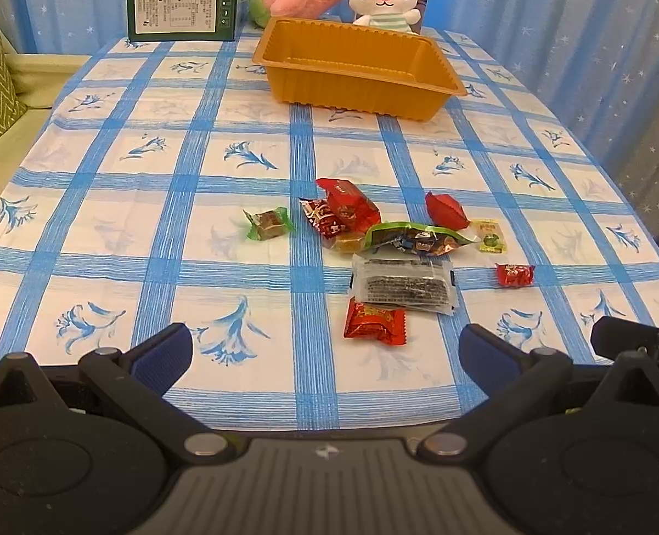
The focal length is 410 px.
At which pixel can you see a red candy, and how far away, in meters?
[375,322], 0.294 meters

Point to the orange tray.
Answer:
(355,69)

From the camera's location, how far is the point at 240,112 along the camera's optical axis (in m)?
0.48

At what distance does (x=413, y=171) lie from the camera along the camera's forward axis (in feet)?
1.48

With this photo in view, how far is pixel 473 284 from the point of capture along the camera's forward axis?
35.2 centimetres

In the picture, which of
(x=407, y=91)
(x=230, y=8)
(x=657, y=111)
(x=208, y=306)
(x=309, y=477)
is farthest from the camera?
(x=657, y=111)

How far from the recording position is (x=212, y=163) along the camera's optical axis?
413 mm

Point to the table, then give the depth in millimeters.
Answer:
(128, 221), 345 millimeters

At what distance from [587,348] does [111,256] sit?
0.43m

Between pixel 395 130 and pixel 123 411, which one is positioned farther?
pixel 395 130

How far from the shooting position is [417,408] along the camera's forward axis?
27.2 centimetres

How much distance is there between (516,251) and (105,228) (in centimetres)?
40.0

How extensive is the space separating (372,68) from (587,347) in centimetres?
52.4

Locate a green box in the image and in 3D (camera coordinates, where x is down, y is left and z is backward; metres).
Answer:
[185,2], at (-0.449, 0.249, -0.564)

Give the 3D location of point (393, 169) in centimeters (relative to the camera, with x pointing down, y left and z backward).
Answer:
(-10.9, -7.2, -44.7)

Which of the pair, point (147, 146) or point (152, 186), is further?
point (147, 146)

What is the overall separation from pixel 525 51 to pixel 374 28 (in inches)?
21.06

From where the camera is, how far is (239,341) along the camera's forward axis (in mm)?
290

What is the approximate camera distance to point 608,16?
0.73 metres

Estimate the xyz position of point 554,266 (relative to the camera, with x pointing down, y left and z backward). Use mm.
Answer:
(4, -232, -379)

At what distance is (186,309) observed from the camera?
0.30 meters
